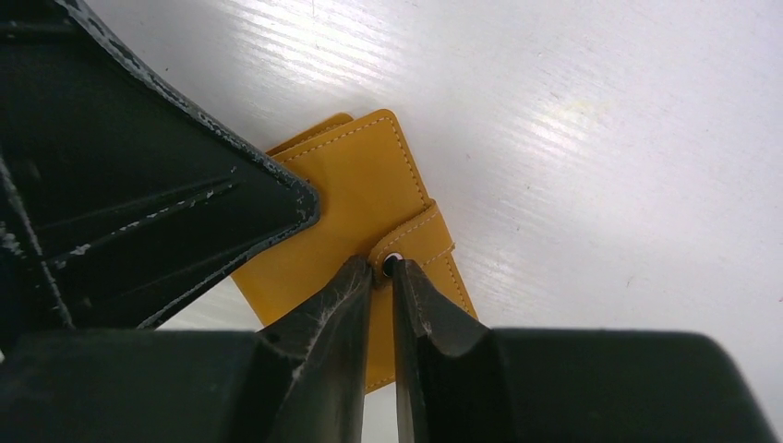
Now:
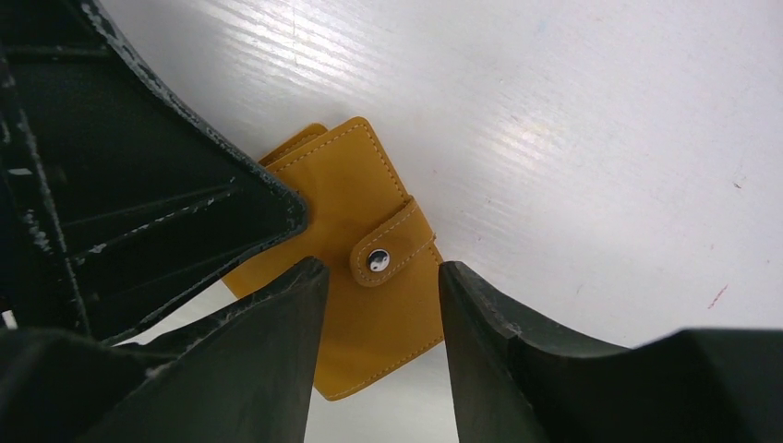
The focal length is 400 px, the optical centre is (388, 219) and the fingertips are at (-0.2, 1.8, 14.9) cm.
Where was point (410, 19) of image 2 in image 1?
out of view
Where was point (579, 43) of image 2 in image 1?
[627, 8]
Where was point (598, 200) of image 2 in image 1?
[651, 183]
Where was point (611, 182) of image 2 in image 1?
[665, 162]
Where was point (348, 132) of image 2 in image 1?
[371, 124]
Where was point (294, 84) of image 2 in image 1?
[315, 68]
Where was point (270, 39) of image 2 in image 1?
[288, 21]
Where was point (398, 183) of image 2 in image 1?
[419, 184]
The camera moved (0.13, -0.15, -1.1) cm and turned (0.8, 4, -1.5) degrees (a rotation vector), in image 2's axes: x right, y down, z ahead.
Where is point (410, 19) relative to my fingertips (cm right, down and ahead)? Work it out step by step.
Match in image 1: out of view, so can't triangulate
Depth by eye ≈ 15.9 cm
Right of the camera = (x - centre x) × depth / focal length = (410 - 388) × 15.9 / 400 = 0.9 cm
Down from the camera = (y - centre y) × depth / focal length = (19 - 219) × 15.9 / 400 = -8.0 cm
From the fingertips = (right, down, depth) - fingertips = (0.9, -8.0, 15.9) - (-0.2, 1.8, 14.9) = (1.1, -9.8, 1.0) cm
Would the fingertips close on that exact spot? no
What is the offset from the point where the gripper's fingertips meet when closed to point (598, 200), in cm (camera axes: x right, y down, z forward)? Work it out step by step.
Match in image 1: (651, 183)
Lens distortion: small
Corrected for the turn = (651, 183) rotated by (-0.8, -4, 1.5) degrees = (613, 196)
Disparity in x = 613 - 598 = 15 px
Pixels from centre = 613 - 388 = 225 px
Depth = (focal length × move right - pixels from centre × move ahead) / disparity = (400 × 0.13 - 225 × (-1.1)) / 15 = (52 - (-247.5)) / 15 = 299.5 / 15 = 20.0 cm
Right of the camera = (x - centre x) × depth / focal length = (598 - 388) × 20.0 / 400 = 10.5 cm
Down from the camera = (y - centre y) × depth / focal length = (200 - 219) × 20.0 / 400 = -0.9 cm
From the fingertips = (right, down, depth) - fingertips = (10.5, -0.9, 20.0) - (-0.2, 1.8, 14.9) = (10.7, -2.7, 5.1) cm
Would the fingertips close on that exact spot? no
